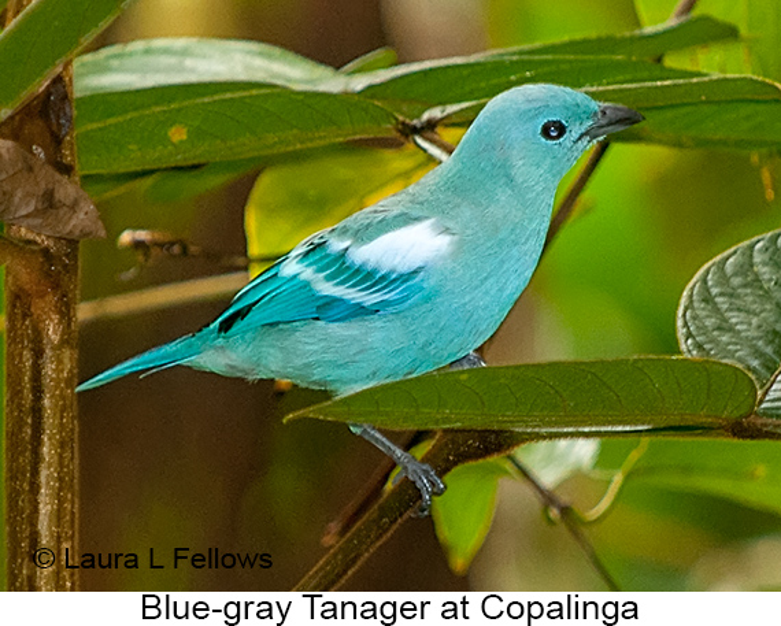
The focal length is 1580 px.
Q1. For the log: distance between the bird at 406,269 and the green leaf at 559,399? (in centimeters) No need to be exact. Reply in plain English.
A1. Estimated: 10 cm.

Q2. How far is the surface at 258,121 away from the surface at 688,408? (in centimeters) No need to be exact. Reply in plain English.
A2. Somewhere around 15 cm.

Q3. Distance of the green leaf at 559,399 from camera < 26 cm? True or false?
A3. False

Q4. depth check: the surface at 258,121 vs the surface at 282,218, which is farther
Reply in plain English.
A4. It would be the surface at 282,218.

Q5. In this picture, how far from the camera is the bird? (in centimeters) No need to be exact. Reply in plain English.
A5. Looks like 42 cm.

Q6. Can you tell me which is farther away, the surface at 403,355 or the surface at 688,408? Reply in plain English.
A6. The surface at 403,355, by depth.

